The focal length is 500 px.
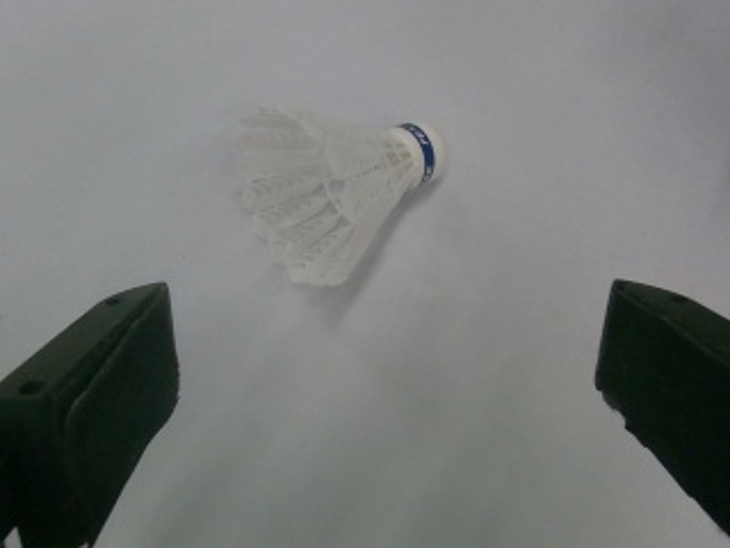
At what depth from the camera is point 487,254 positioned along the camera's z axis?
211 mm

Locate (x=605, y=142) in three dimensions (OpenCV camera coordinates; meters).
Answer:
(0.117, -0.064, 0.246)

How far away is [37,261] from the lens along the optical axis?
0.548 ft

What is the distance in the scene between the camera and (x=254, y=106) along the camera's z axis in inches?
8.13

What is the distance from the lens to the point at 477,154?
0.742ft

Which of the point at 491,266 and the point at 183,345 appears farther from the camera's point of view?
the point at 491,266

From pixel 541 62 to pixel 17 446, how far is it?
0.875 feet

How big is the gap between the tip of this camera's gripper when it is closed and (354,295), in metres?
0.078

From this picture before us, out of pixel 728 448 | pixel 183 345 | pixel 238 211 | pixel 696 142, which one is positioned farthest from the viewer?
pixel 696 142

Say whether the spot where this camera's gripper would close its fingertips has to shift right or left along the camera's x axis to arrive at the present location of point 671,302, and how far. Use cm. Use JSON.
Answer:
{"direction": "right", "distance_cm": 4.8}

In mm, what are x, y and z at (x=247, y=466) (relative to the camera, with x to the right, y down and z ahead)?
(-39, 65, 164)

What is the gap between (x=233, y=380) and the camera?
0.561 feet

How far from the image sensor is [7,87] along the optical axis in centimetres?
18.3

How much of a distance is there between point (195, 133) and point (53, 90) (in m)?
0.057

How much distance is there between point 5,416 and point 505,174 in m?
0.209

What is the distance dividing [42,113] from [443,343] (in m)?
0.179

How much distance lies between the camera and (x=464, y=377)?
0.629 ft

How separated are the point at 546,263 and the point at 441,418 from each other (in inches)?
3.25

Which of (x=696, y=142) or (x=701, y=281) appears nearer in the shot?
(x=701, y=281)

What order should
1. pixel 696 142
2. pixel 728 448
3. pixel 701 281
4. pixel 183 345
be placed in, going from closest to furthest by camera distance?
pixel 728 448
pixel 183 345
pixel 701 281
pixel 696 142

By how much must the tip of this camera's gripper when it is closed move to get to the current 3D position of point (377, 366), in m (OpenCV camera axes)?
(0.001, 0.027, 0.071)

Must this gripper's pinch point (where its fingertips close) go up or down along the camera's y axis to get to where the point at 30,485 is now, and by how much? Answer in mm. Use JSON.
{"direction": "down", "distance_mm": 19}

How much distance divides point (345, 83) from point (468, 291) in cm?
10.7

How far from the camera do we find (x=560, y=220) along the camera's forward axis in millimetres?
225

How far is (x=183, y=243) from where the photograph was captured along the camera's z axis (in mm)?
181

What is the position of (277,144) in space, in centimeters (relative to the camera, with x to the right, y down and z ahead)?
(-3.6, -5.3, 20.3)
